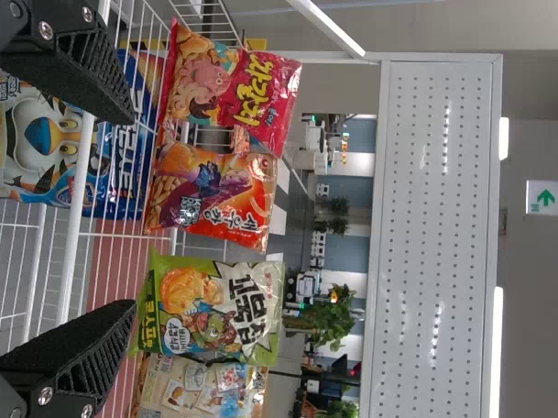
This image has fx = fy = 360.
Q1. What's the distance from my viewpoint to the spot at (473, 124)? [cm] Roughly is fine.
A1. 57cm

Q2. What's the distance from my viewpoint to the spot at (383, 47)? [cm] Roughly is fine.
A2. 166cm

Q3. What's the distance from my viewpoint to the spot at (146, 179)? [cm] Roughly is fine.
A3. 60cm

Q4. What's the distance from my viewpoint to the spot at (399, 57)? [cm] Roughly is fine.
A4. 61cm

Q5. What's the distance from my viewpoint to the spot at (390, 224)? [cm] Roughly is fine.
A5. 58cm

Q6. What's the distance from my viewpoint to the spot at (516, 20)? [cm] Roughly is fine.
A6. 155cm

